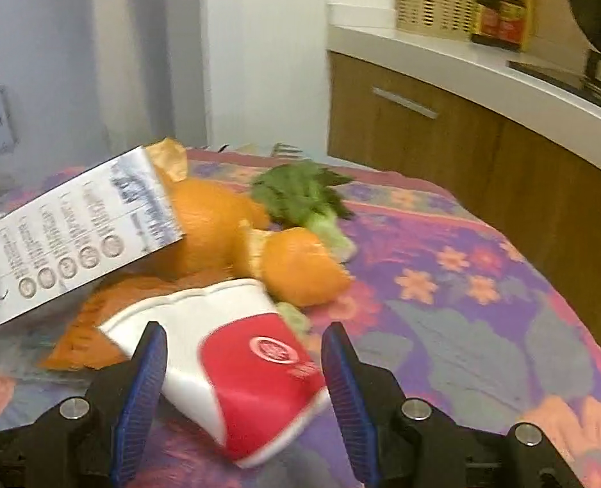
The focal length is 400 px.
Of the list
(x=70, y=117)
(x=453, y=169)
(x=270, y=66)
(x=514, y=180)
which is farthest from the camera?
(x=70, y=117)

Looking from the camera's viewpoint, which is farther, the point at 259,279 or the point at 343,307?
the point at 343,307

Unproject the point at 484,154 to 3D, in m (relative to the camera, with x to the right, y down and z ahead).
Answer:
(0.251, -0.117, 0.482)

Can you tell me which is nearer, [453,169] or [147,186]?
[147,186]

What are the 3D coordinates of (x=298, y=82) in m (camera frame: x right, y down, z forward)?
(0.003, -0.309, 0.718)

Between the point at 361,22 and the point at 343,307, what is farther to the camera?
the point at 361,22

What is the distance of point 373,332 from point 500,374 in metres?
0.082

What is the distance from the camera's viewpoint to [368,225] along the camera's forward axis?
0.314m

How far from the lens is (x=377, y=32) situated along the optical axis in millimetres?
611

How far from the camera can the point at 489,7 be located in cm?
70.7

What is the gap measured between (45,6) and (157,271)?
1.964m

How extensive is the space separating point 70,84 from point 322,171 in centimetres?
192.0

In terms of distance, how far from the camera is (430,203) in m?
0.344

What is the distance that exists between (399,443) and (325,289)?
0.468ft

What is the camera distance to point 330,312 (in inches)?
9.34

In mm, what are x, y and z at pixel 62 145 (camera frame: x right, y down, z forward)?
(-1260, -537, 1790)

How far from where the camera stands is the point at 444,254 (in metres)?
0.286

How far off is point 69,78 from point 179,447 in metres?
2.052

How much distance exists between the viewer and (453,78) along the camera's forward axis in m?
0.475

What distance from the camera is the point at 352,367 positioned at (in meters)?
0.098

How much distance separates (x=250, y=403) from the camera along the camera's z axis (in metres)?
0.129

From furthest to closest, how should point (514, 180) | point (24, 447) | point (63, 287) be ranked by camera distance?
point (514, 180), point (63, 287), point (24, 447)

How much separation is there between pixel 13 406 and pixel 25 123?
2.048 m
